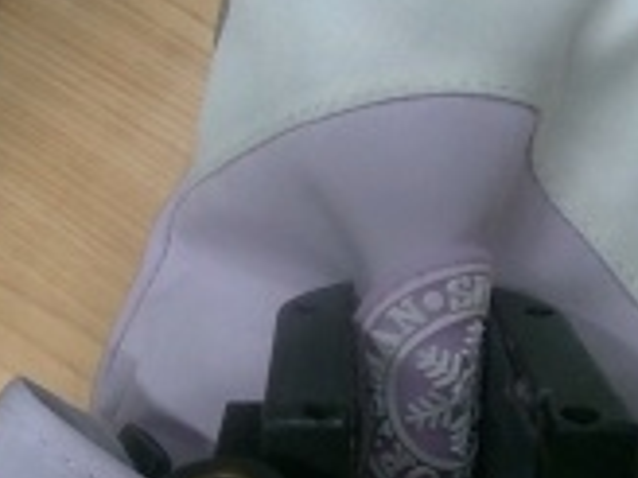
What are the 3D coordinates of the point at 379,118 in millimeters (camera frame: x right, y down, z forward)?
(7, -13, 95)

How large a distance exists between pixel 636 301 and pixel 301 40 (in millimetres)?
52

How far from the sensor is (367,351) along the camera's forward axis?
0.092 metres

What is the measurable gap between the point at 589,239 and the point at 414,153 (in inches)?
0.99

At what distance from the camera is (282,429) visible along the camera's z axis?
0.073m

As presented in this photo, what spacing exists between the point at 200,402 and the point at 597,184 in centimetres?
5.7

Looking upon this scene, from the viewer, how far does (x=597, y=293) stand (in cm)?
10.4

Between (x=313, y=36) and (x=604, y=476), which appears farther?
(x=313, y=36)

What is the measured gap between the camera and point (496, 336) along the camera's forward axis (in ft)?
0.296

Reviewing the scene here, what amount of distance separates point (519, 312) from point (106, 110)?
165mm

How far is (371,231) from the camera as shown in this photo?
0.096 metres

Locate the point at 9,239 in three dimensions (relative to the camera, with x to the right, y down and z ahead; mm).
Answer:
(-80, 0, 221)

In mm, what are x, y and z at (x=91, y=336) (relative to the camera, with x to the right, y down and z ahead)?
(-56, 24, 207)

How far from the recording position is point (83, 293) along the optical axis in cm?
21.2

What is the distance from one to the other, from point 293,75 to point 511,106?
0.083ft

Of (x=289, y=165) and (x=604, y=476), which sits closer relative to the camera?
(x=604, y=476)

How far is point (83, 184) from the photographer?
224 mm

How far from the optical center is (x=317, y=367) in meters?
0.082

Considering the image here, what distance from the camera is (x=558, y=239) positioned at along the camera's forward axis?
0.335 feet

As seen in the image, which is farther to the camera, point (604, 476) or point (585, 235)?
point (585, 235)
